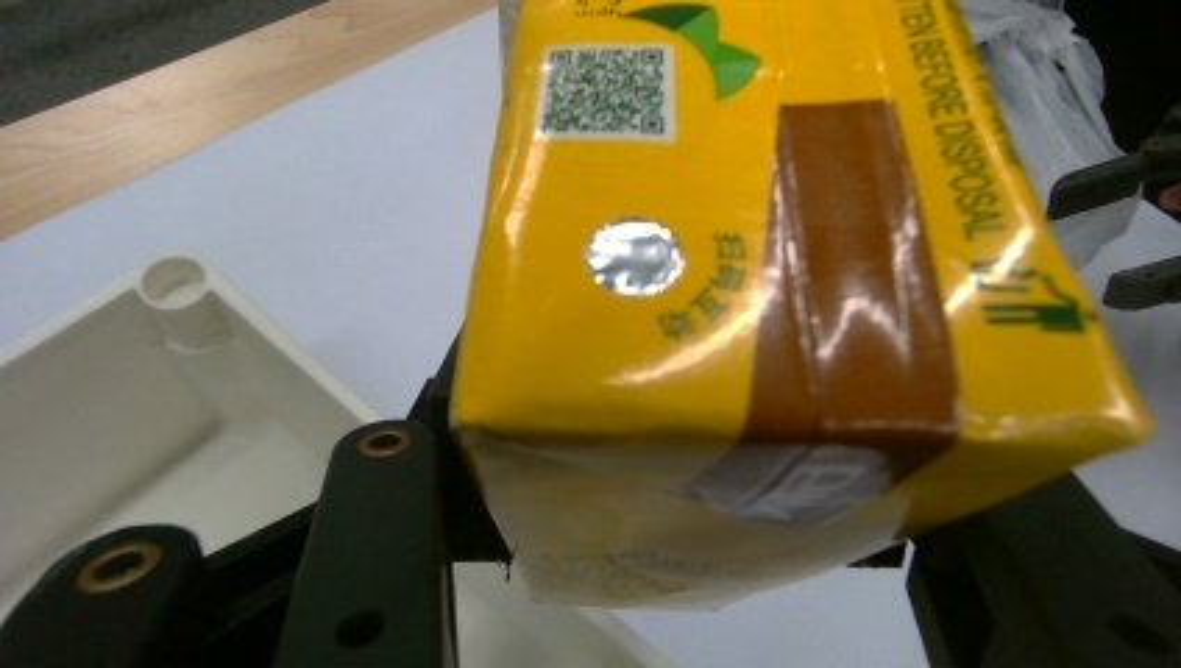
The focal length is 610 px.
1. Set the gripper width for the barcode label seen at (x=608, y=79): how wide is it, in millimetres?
Around 12 millimetres.
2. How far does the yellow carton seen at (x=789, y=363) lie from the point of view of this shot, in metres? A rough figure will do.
Around 0.05 metres.
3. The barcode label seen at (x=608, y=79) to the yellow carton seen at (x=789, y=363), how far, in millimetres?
Around 32 millimetres.
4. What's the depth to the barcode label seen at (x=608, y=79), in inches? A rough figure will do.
Around 2 inches.
